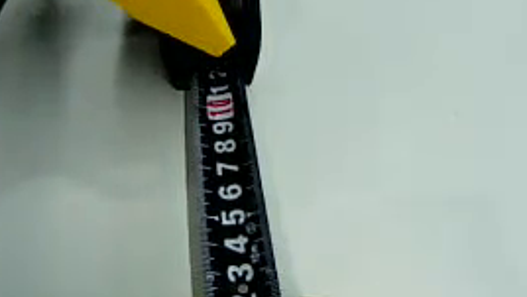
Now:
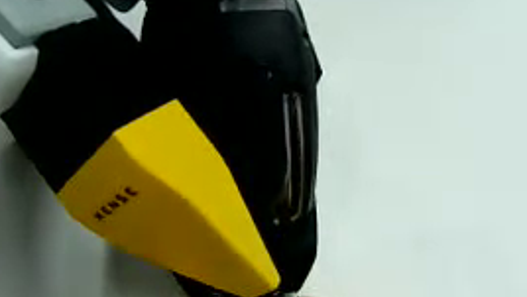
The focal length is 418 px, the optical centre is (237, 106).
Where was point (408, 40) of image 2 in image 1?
out of view
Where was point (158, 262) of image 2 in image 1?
[157, 19]
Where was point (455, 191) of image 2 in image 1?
[379, 34]
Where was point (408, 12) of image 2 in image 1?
out of view
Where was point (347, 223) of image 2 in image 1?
[293, 48]
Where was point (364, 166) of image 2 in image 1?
[308, 15]
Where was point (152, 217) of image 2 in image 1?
out of view
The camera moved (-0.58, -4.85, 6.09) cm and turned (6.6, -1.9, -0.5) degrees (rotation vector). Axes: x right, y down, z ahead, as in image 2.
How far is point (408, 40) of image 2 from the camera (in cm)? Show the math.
In image 1: out of view, so can't triangulate
Depth ≈ 23.3 cm
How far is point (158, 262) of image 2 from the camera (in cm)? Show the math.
In image 1: (157, 19)
Lens distortion: too large to triangulate
Depth ≈ 8.6 cm
